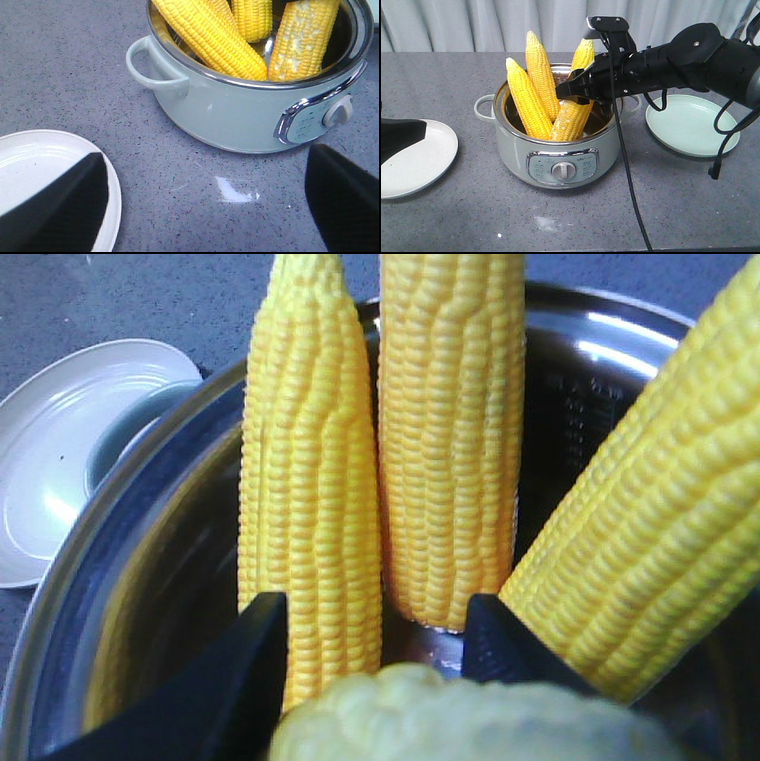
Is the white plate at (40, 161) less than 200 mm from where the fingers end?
No.
